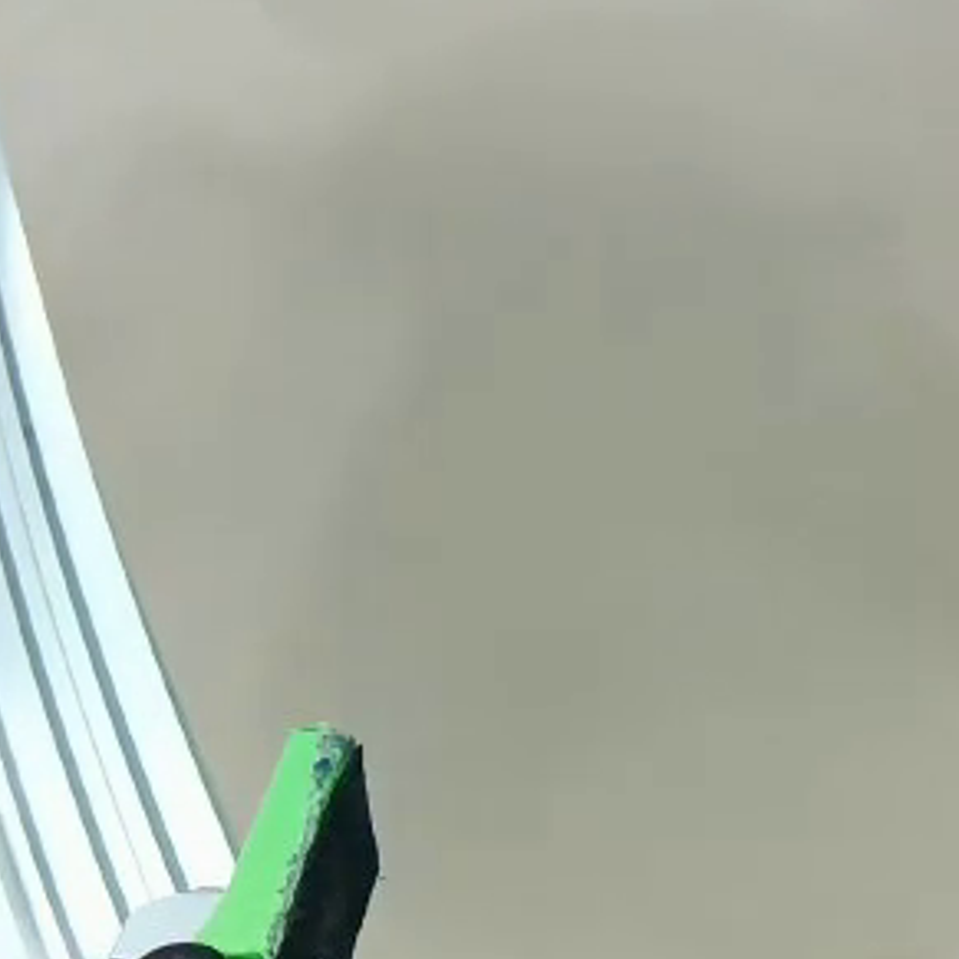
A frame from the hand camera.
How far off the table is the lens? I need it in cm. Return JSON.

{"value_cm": 32.5}

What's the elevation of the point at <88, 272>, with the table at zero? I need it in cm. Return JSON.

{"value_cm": 0.0}

